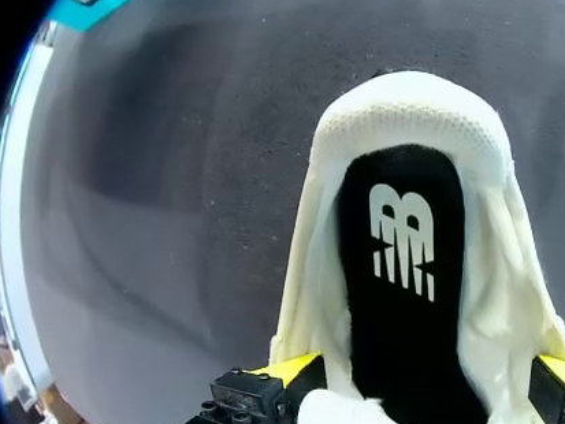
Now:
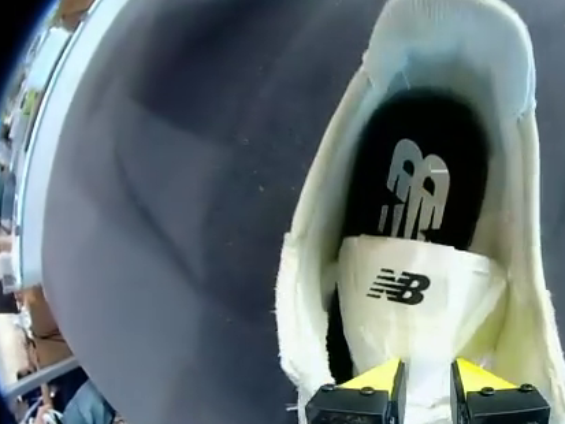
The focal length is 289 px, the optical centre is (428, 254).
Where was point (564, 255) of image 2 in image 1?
[549, 231]
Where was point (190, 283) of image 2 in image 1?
[207, 353]
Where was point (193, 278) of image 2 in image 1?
[208, 347]
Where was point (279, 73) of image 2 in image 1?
[222, 120]
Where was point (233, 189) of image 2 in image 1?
[216, 254]
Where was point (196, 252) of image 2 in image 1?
[202, 323]
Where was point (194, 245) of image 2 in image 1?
[198, 317]
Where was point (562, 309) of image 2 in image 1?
[557, 279]
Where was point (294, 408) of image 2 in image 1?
out of view
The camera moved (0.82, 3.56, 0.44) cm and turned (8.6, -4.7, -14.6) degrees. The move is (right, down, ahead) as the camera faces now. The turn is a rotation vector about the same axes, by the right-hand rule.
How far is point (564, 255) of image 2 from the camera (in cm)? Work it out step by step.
In image 1: (549, 231)
Lens distortion: too large to triangulate
Estimated depth ≈ 17.9 cm
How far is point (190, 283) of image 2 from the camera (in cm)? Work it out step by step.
In image 1: (207, 353)
Lens distortion: too large to triangulate
Estimated depth ≈ 16.7 cm
